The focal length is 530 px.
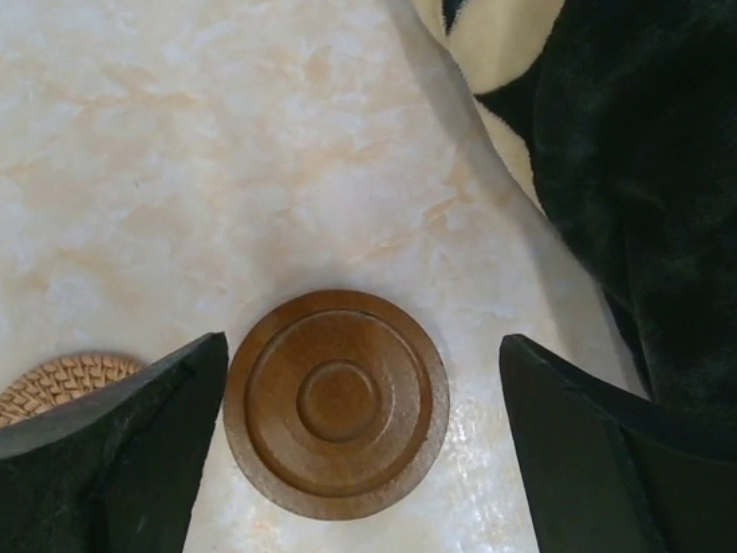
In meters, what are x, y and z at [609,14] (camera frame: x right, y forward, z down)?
(0.084, 0.180, -0.092)

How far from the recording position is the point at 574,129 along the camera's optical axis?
0.702 feet

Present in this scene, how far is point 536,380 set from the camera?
118 mm

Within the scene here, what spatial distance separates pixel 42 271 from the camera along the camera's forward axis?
25.5 cm

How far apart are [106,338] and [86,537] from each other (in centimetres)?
19.6

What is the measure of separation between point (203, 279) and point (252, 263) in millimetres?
26

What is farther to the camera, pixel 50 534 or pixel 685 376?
pixel 685 376

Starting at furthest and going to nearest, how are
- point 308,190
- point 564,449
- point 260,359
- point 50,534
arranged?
point 308,190 → point 260,359 → point 564,449 → point 50,534

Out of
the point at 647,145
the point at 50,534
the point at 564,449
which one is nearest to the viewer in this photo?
the point at 50,534

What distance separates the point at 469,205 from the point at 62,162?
0.210 meters

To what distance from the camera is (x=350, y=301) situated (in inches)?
10.18

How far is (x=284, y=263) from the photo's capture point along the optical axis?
10.56 inches

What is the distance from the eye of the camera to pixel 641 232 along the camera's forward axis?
0.216 meters

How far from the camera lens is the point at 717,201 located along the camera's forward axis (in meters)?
0.172

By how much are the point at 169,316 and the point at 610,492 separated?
223 mm

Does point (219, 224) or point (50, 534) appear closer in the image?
point (50, 534)

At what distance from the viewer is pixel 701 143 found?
6.63 inches

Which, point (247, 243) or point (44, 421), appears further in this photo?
point (247, 243)

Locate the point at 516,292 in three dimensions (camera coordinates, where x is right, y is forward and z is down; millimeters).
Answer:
(79, 279, 9)

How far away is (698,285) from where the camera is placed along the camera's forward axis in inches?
7.60

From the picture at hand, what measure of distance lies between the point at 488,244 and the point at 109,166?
0.199m

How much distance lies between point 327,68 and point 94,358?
189 mm

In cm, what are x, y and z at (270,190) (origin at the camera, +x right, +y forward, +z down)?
(-5.1, 27.2, -4.4)
